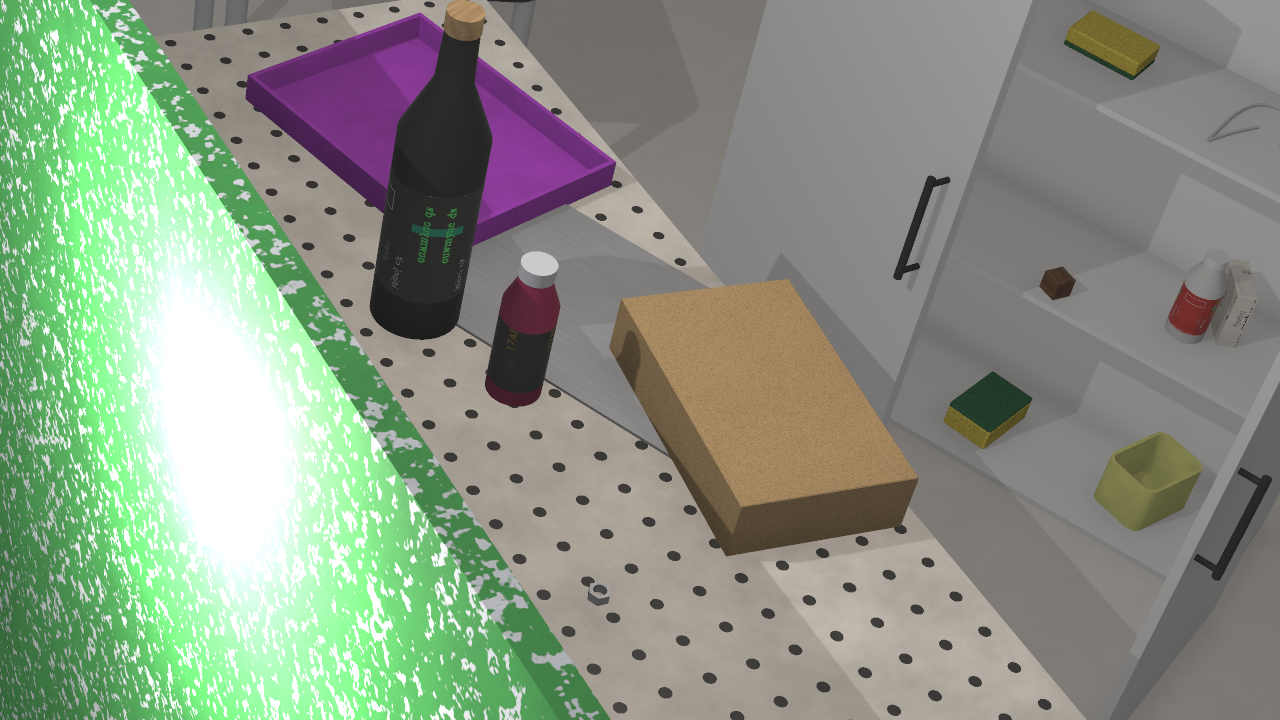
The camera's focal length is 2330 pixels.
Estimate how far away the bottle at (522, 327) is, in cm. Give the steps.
Real size ≈ 4.5 cm
Edges: (497, 322), (553, 334)
Size in pixels = sqrt((553 - 497)^2 + (334 - 322)^2) = 57 px
Distance = focal length * real size / size in pixels = 2330 * 4.5 / 57 = 183.9 cm
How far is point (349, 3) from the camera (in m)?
3.791
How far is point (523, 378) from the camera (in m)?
1.879
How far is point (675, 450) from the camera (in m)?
1.874
